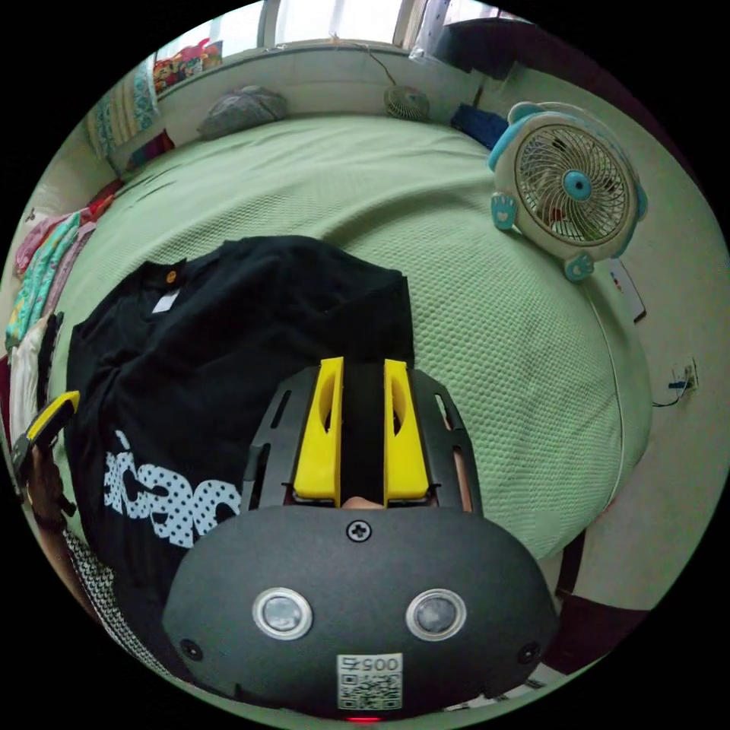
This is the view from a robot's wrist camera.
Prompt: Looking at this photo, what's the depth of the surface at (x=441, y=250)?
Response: About 21.0 centimetres.

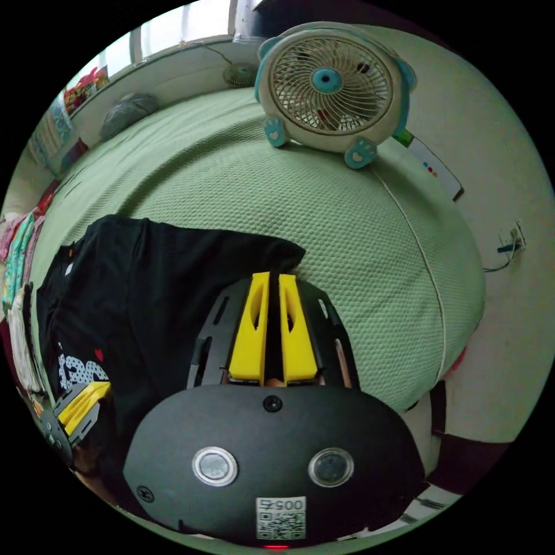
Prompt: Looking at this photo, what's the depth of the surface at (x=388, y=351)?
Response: About 15.3 centimetres.

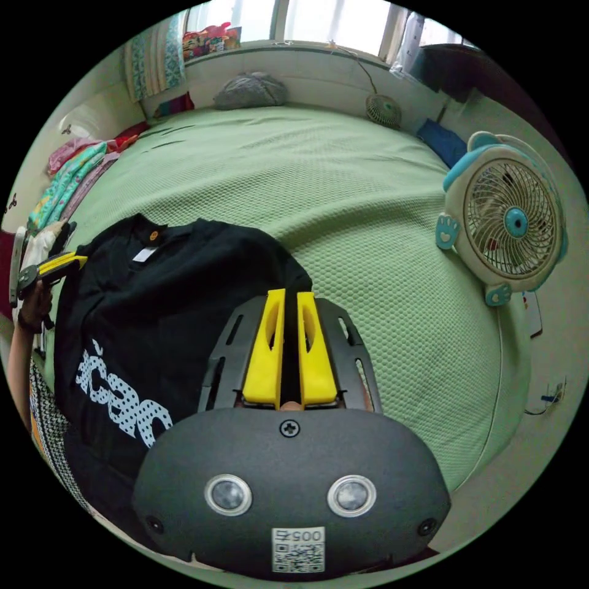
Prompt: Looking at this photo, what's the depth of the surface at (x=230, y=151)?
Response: About 31.1 centimetres.

